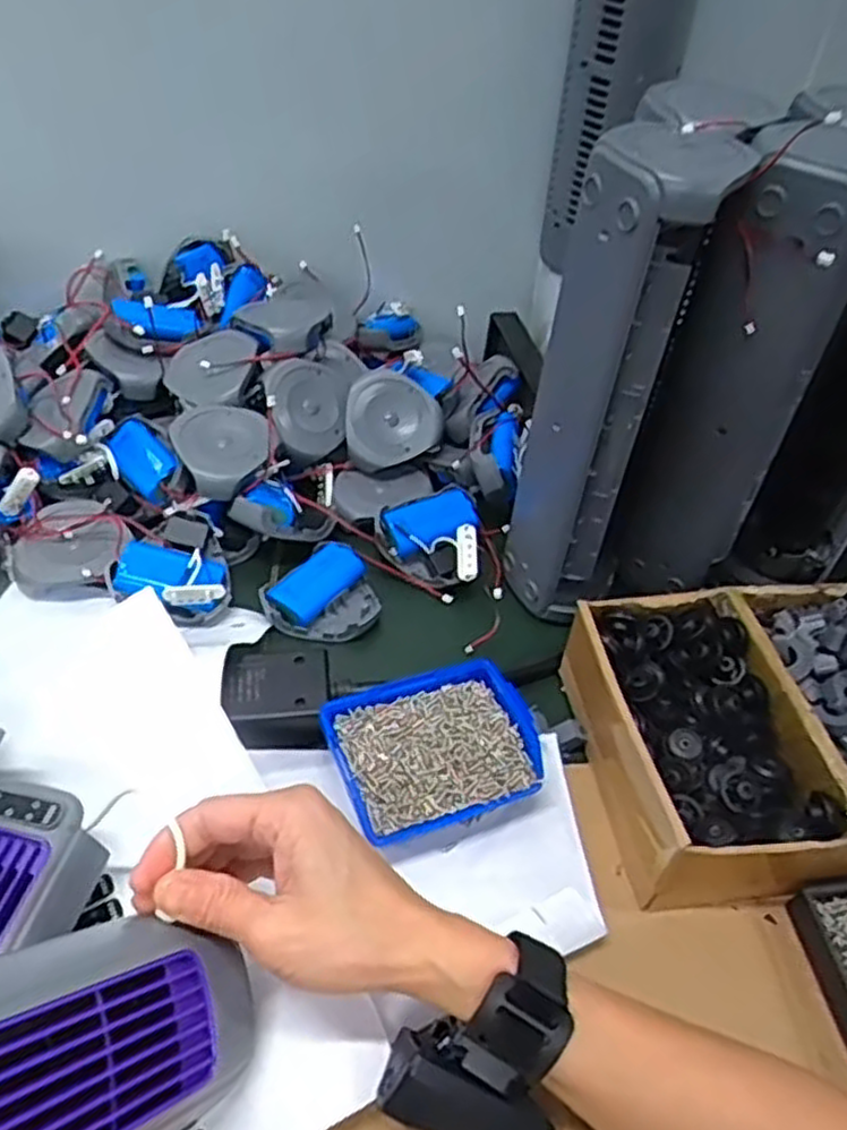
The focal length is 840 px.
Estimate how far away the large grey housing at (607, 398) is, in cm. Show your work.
Opposite edges: (723, 131), (534, 616)
Physical size: about 31.6 cm
Size in pixels = sqrt((723 - 534)^2 + (616 - 131)^2) = 521 px
Depth = focal length * physical size / size in pixels = 840 * 31.6 / 521 = 50.9 cm
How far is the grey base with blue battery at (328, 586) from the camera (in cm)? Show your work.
Opposite edges: (273, 626), (363, 560)
Physical size: about 7.7 cm
Size in pixels = sqrt((363 - 273)^2 + (626 - 560)^2) = 112 px
Depth = focal length * physical size / size in pixels = 840 * 7.7 / 112 = 57.8 cm
